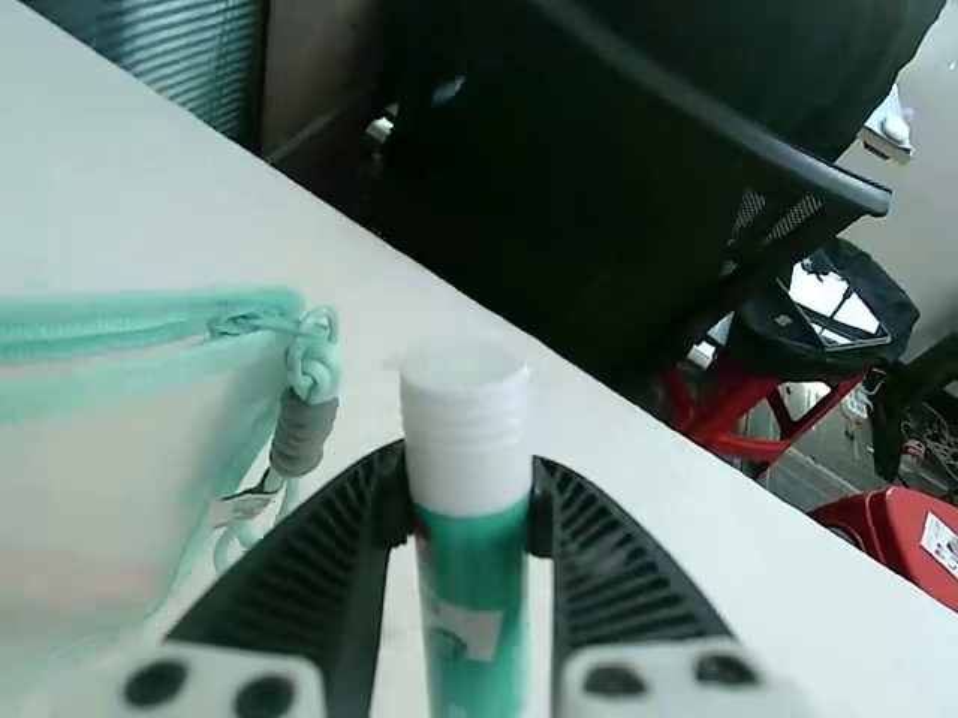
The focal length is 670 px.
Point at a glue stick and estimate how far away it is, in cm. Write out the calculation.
Pixel: (464, 395)
Endpoints: (416, 531), (524, 527)
Size in the image = sqrt((524 - 416)^2 + (531 - 527)^2) = 108 px
True size ≈ 2.0 cm
Depth = focal length * true size / size in the image = 670 * 2.0 / 108 = 12.4 cm
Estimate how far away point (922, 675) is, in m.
0.515
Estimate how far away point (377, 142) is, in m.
0.828
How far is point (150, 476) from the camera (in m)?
0.365
